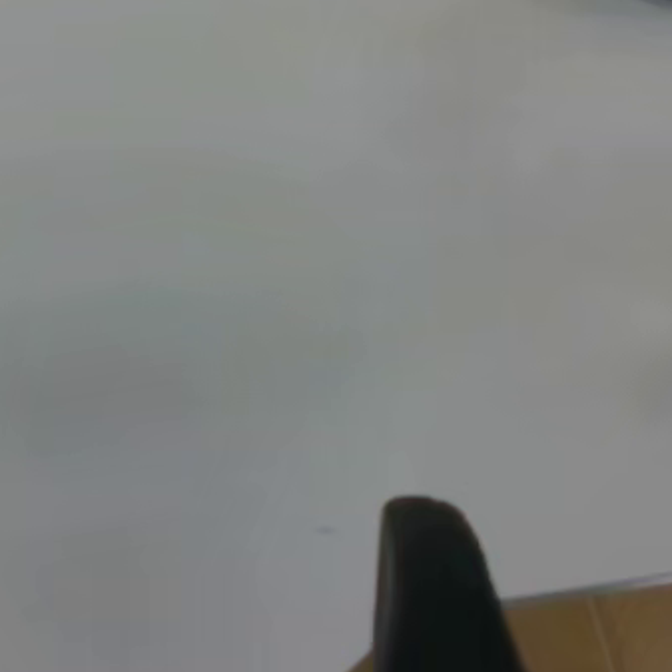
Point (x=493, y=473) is 0.0 inches above the table.
